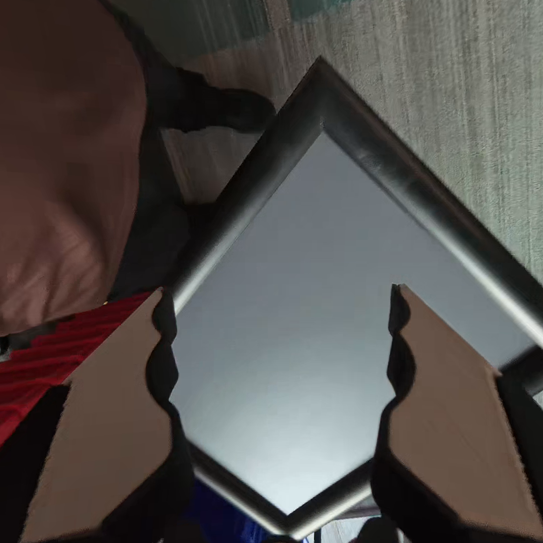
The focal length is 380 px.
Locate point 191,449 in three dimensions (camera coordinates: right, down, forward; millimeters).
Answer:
(-72, 164, 323)

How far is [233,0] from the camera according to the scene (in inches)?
44.81

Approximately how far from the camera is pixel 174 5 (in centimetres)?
116.1

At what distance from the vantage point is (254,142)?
1.220 m

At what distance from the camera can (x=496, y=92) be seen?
1.105 meters

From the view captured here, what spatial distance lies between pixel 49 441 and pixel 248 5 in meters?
1.293

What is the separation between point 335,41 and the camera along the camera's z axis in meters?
1.129

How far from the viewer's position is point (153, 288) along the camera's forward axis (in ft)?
3.809

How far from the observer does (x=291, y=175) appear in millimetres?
236

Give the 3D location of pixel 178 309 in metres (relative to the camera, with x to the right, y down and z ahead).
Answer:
(-0.067, 0.031, 0.277)

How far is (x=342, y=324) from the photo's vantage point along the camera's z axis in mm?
260

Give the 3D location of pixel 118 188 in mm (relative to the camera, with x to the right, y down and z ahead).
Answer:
(-131, -66, 342)

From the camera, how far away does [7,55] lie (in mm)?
251
